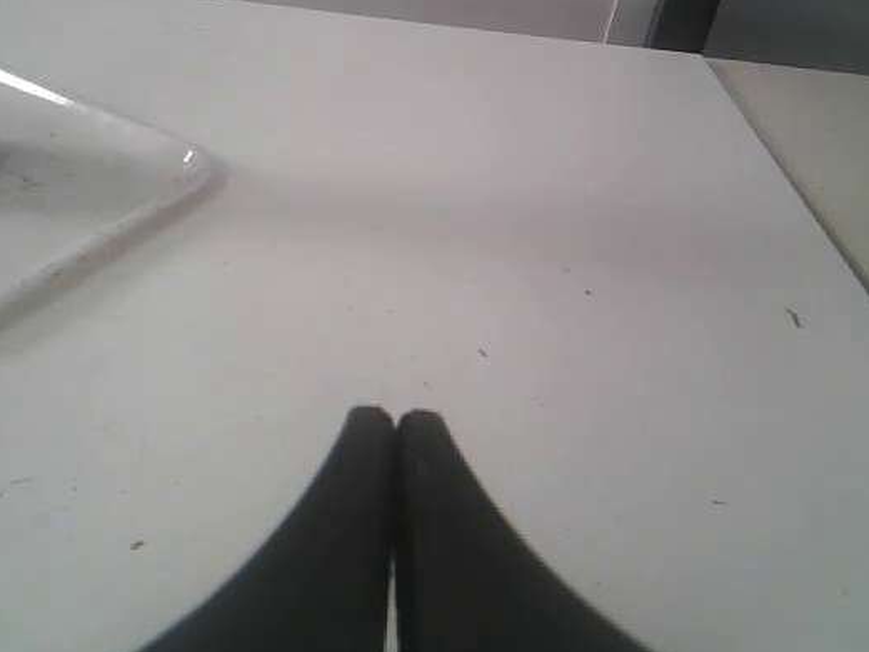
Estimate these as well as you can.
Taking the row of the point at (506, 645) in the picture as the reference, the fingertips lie above it.
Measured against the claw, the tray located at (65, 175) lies left.
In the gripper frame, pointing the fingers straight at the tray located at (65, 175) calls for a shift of 17.3 cm to the left and 4.4 cm down.
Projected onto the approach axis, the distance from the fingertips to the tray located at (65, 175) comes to 33.2 cm.
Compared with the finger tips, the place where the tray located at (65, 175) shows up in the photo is higher.
